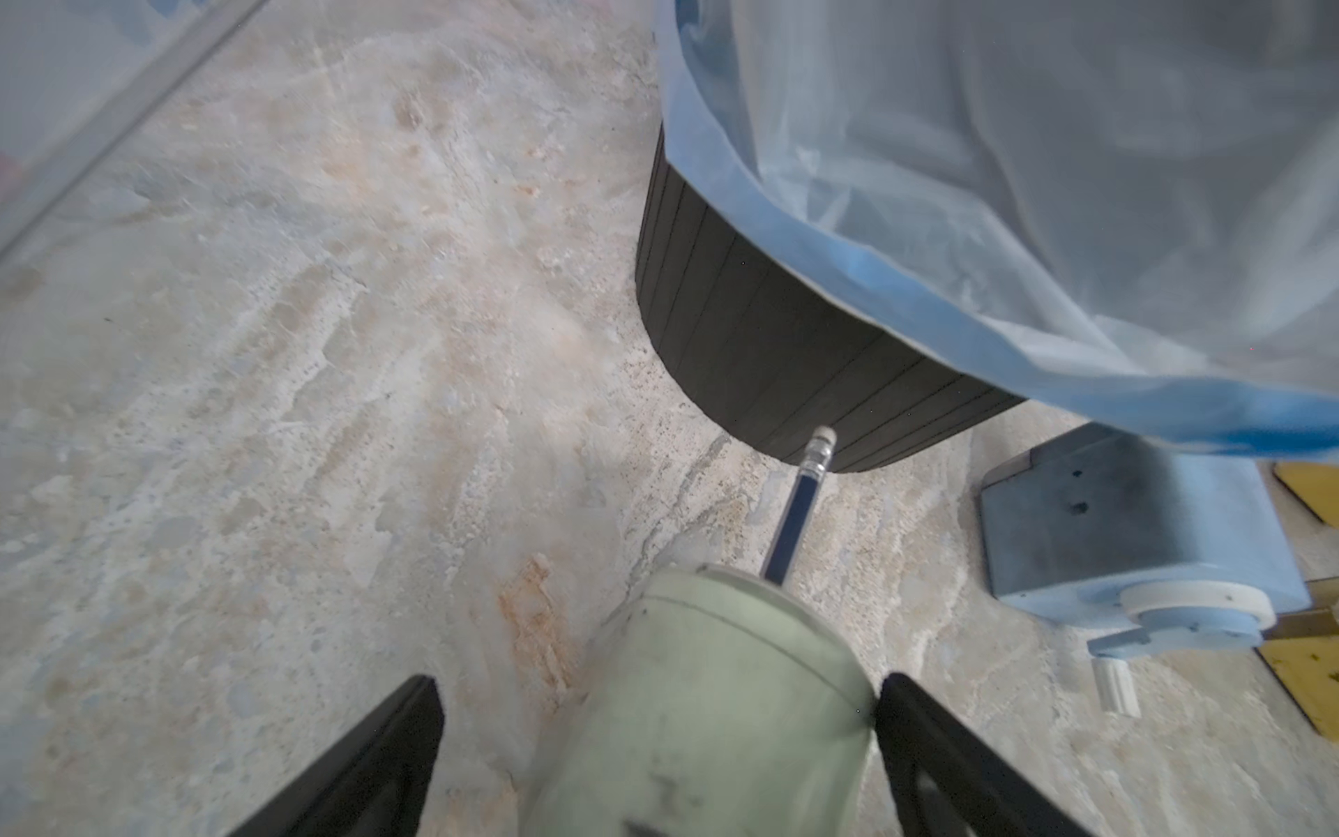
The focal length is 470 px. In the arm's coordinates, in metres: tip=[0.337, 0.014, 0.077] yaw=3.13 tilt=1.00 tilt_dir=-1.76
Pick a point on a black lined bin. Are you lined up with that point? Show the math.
Black lined bin: pixel (761, 347)
Going straight down, the gripper lands at: (603, 697)
Gap right in the image ~ 0.041 m
Gap up in the image ~ 0.100 m
Image right, in the arm's axes = (cos(yaw), sin(yaw)) = (cos(3.13), sin(3.13)) = (-1.000, 0.012)
Image up, in the arm's axes = (-sin(yaw), cos(yaw)) = (-0.012, -1.000)
Move = gap right * image right + gap up * image up = 0.041 * (-1.000, 0.012) + 0.100 * (-0.012, -1.000) = (-0.042, -0.100) m
New position = tip + move = (0.337, 0.014) + (-0.042, -0.100) = (0.295, -0.086) m
Distance to move = sqrt((-0.042)**2 + (-0.100)**2) = 0.108 m
Lined up (within 0.02 m)? 0.108 >= 0.02, so no
